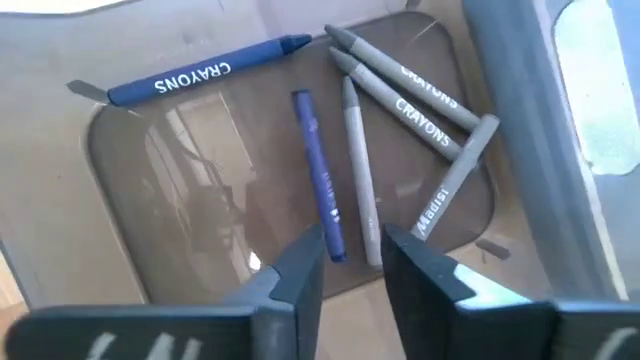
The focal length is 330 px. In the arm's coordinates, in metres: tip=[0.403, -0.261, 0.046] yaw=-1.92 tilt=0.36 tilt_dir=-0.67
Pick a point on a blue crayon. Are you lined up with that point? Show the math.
Blue crayon: pixel (198, 73)
Going straight down, the gripper lands at: (337, 217)
Gap right in the picture ≈ -0.061 m
Gap up in the picture ≈ 0.062 m
Picture right, in the arm's axes = (cos(yaw), sin(yaw)) = (cos(-1.92), sin(-1.92)) = (-0.342, -0.940)
Picture up, in the arm's axes = (-sin(yaw), cos(yaw)) = (0.940, -0.342)
Move = gap right * picture right + gap up * picture up = -0.061 * (-0.342, -0.940) + 0.062 * (0.940, -0.342) = (0.079, 0.036) m
Goal = tip + move = (0.403, -0.261) + (0.079, 0.036) = (0.482, -0.225) m
Distance to move = sqrt(0.079^2 + 0.036^2) = 0.087 m
Lined up (within 0.02 m)? 0.087 >= 0.02, so no
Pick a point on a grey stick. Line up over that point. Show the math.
Grey stick: pixel (370, 223)
Going straight down, the gripper lands at: (337, 217)
Gap right in the picture ≈ 0.014 m
Gap up in the picture ≈ -0.002 m
Picture right, in the arm's axes = (cos(yaw), sin(yaw)) = (cos(-1.92), sin(-1.92)) = (-0.342, -0.940)
Picture up, in the arm's axes = (-sin(yaw), cos(yaw)) = (0.940, -0.342)
Move = gap right * picture right + gap up * picture up = 0.014 * (-0.342, -0.940) + (-0.002) * (0.940, -0.342) = (-0.007, -0.012) m
Goal = tip + move = (0.403, -0.261) + (-0.007, -0.012) = (0.396, -0.273) m
Distance to move = sqrt((-0.007)^2 + (-0.012)^2) = 0.014 m
Lined up already (within 0.02 m)? 0.014 < 0.02, so yes
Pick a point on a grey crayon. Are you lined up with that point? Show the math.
Grey crayon: pixel (374, 58)
Going straight down, the gripper lands at: (337, 217)
Gap right in the picture ≈ 0.014 m
Gap up in the picture ≈ 0.071 m
Picture right, in the arm's axes = (cos(yaw), sin(yaw)) = (cos(-1.92), sin(-1.92)) = (-0.342, -0.940)
Picture up, in the arm's axes = (-sin(yaw), cos(yaw)) = (0.940, -0.342)
Move = gap right * picture right + gap up * picture up = 0.014 * (-0.342, -0.940) + 0.071 * (0.940, -0.342) = (0.062, -0.037) m
Goal = tip + move = (0.403, -0.261) + (0.062, -0.037) = (0.465, -0.298) m
Distance to move = sqrt(0.062^2 + (-0.037)^2) = 0.072 m
Lined up (within 0.02 m)? 0.072 >= 0.02, so no
